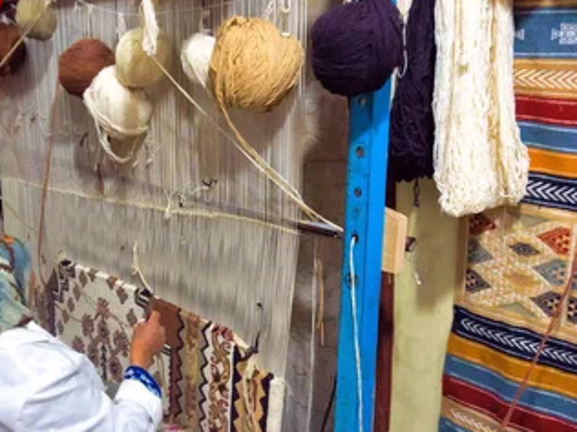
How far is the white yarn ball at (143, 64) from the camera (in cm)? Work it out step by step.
Edges: (141, 27), (141, 91)
Physical span ≈ 14.7 cm
Span in pixels = 91 - 27 = 64 px
Focal length ≈ 740 px
Depth = focal length × physical span / span in pixels = 740 × 14.7 / 64 = 170.0 cm
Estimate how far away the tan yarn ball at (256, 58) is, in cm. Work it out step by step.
Edges: (257, 17), (257, 112)
Physical span ≈ 17.6 cm
Span in pixels = 112 - 17 = 95 px
Depth = focal length × physical span / span in pixels = 740 × 17.6 / 95 = 137.1 cm
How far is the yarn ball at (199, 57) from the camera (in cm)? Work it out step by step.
Edges: (201, 31), (193, 83)
Physical span ≈ 10.9 cm
Span in pixels = √((201 - 193)² + (83 - 31)²) = 53 px
Depth = focal length × physical span / span in pixels = 740 × 10.9 / 53 = 152.2 cm
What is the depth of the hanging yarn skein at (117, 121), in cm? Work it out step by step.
Edges: (86, 88), (142, 141)
Physical span ≈ 19.1 cm
Span in pixels = √((142 - 86)² + (141 - 88)²) = 77 px
Depth = focal length × physical span / span in pixels = 740 × 19.1 / 77 = 183.6 cm
